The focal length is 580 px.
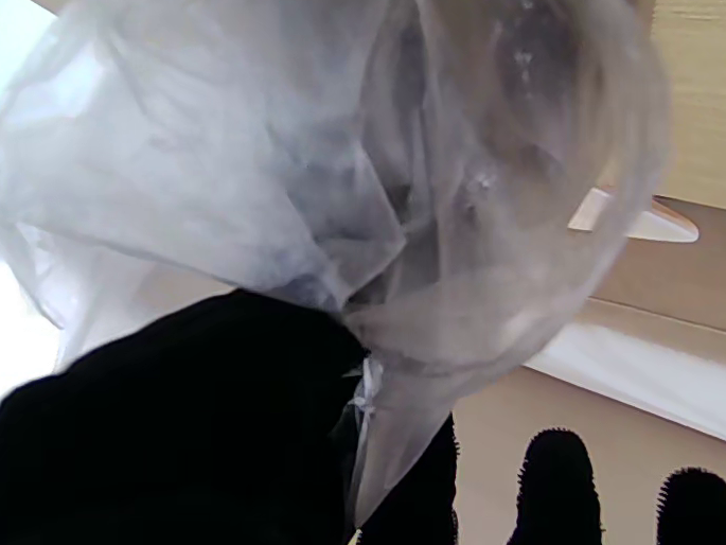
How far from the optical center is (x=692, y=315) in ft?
1.578

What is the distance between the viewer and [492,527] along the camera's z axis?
538mm

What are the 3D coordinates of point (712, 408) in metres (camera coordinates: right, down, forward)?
(0.267, 0.105, 0.457)

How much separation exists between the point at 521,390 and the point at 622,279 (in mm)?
143

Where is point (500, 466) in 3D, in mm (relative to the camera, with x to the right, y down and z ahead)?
(131, 185, 557)

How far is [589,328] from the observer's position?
1.679 ft

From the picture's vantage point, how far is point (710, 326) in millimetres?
473

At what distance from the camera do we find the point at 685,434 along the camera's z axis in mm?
490

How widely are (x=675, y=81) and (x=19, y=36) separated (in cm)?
85.6

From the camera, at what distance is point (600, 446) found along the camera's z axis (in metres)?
0.519

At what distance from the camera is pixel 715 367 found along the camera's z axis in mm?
462

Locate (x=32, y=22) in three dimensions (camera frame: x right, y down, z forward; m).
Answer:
(-0.477, -0.359, 0.811)

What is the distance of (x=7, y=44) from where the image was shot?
0.798m

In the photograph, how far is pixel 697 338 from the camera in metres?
0.473
